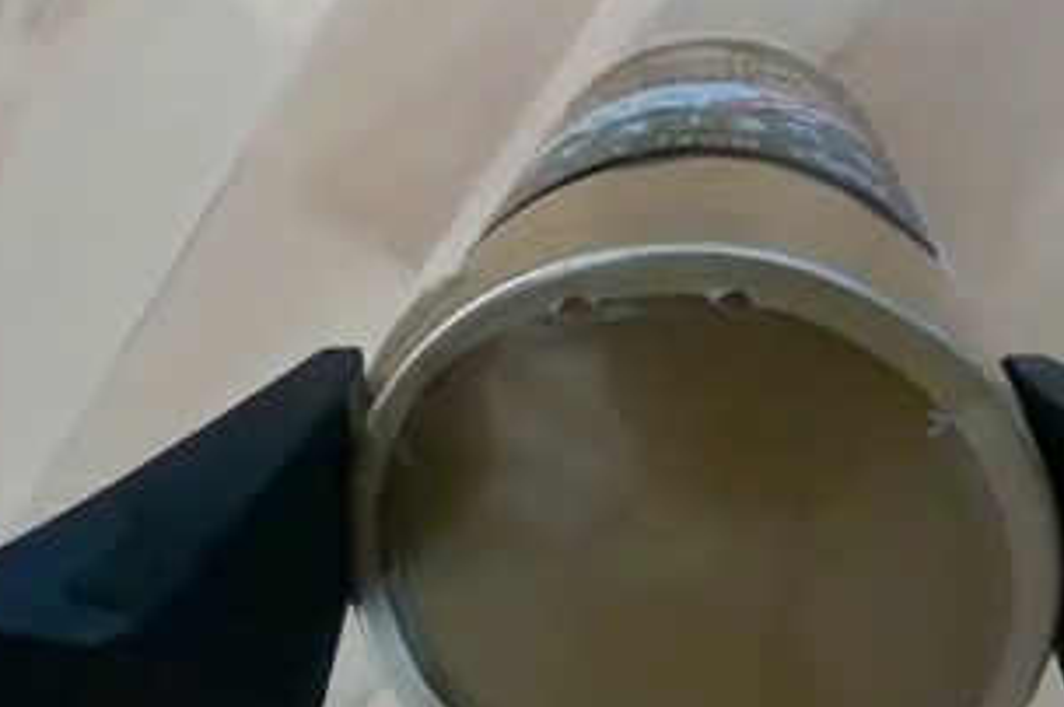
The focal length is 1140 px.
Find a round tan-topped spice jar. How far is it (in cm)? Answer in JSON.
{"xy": [694, 516], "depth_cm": 8.8}
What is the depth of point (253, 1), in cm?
24.3
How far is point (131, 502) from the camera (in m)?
0.073
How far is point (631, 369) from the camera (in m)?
0.086
